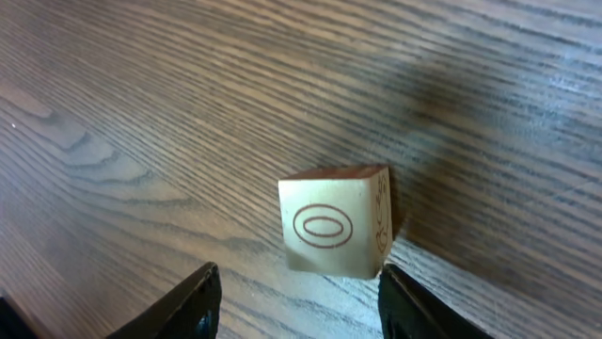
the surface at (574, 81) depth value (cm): 8.5
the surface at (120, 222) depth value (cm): 18.8
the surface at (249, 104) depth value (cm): 13.5
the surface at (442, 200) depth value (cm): 10.4
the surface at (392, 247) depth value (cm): 11.4
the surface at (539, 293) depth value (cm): 9.5
